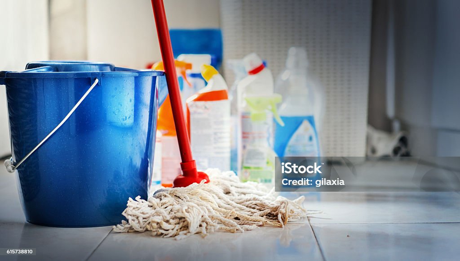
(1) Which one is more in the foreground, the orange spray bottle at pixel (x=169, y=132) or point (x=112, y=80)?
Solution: That's point (x=112, y=80).
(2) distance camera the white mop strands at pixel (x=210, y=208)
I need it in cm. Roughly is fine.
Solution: It's roughly 138 centimetres from the lens.
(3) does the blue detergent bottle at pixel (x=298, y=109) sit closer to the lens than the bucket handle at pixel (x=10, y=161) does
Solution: no
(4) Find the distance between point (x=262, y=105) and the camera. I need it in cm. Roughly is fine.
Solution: 167 centimetres.
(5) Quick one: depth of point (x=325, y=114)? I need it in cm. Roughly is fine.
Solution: 194 centimetres.
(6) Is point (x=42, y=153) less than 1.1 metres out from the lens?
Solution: no
